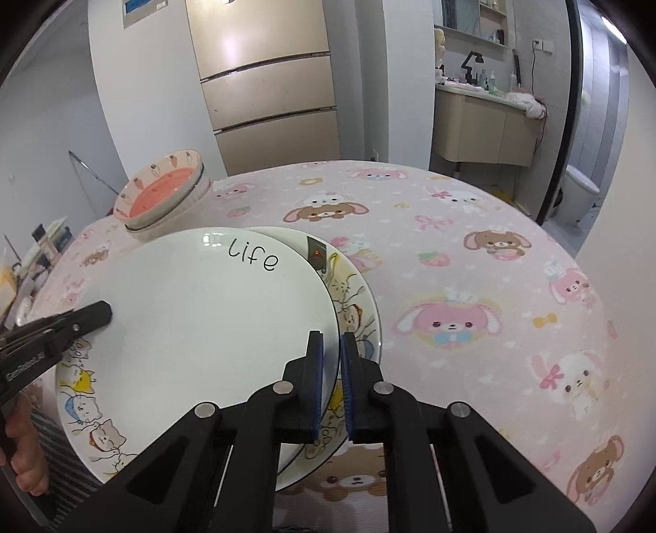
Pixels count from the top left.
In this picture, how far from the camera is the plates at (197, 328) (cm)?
~17.1 cm

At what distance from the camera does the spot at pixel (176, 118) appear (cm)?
~113.9 cm

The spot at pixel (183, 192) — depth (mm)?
~209 mm

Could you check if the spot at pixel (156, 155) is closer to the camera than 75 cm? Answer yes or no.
No

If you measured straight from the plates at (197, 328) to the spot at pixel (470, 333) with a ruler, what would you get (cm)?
~20.8 cm

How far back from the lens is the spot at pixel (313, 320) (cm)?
~14.9 cm

